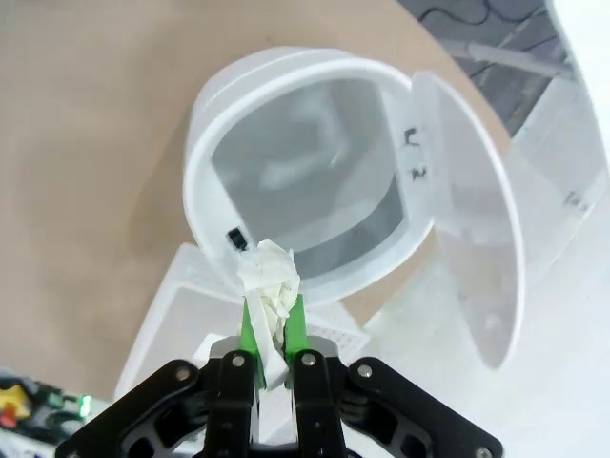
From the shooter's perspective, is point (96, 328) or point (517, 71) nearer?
point (96, 328)

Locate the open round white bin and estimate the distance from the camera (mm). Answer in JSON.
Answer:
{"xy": [205, 125], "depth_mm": 143}

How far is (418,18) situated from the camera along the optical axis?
1.059 meters

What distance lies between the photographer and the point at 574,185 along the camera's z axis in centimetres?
111.4

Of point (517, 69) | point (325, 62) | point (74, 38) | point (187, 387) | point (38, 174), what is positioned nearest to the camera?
point (187, 387)

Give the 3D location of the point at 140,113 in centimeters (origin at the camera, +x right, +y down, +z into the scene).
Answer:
(-12.8, -9.7, 23.8)

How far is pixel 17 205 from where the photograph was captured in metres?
0.237

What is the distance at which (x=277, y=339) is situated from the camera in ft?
0.407

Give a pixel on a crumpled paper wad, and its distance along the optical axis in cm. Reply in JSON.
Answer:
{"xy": [269, 272], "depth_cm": 13.1}

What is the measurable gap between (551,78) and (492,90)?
41.4 cm

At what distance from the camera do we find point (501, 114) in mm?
1393

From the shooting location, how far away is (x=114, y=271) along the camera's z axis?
0.305m

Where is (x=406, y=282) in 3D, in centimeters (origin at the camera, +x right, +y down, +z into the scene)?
(13.1, 5.7, 43.4)

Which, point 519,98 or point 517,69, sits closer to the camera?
point 517,69

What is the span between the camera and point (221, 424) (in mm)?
78

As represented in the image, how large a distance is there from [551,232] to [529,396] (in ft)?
2.102

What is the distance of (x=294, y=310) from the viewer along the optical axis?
13.1 centimetres

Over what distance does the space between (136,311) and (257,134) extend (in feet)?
0.749

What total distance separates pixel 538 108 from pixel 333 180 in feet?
5.302
